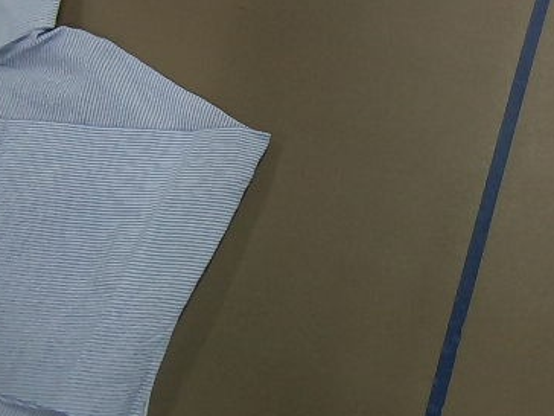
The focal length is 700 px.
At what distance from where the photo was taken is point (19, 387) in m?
0.459

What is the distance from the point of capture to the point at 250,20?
534 mm

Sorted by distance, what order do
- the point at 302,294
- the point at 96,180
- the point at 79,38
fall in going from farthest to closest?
1. the point at 79,38
2. the point at 96,180
3. the point at 302,294

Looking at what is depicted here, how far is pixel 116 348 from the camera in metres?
0.453

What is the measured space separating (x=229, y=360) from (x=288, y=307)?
2.02 inches

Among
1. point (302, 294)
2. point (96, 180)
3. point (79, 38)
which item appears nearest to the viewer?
point (302, 294)

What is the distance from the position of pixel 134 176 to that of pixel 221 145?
0.064 metres

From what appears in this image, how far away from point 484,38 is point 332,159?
0.146m

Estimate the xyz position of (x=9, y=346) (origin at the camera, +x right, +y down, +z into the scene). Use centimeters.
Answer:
(-17.3, 9.0, 47.0)

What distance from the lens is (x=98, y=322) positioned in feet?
1.516

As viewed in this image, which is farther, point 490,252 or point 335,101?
point 335,101

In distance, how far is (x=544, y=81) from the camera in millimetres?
496

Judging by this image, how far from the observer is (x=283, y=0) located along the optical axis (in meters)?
0.536

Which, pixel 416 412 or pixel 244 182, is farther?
pixel 244 182

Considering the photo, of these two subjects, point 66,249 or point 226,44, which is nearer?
point 66,249

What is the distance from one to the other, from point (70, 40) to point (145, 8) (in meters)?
0.060

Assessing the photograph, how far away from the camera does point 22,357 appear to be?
466 mm

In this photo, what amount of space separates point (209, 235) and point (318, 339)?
10.1cm

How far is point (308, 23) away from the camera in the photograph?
52.8 centimetres

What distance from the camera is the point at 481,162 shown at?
48.3 centimetres

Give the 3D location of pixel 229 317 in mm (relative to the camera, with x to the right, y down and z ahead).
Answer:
(-31, 73, 468)

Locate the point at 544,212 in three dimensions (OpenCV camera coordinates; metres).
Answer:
(0.181, 0.003, 0.468)

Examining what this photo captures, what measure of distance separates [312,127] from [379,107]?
0.050 meters
